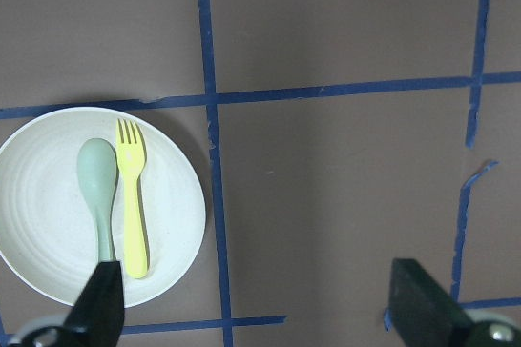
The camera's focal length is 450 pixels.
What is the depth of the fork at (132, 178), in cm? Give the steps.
Physical span ≈ 15.3 cm
Endpoints: (128, 121), (139, 277)
Span in pixels = sqrt((139 - 128)^2 + (277 - 121)^2) = 156 px
Distance = focal length * physical span / span in pixels = 450 * 15.3 / 156 = 44.1 cm
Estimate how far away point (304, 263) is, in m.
0.452
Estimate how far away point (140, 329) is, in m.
0.472
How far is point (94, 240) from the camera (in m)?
0.439
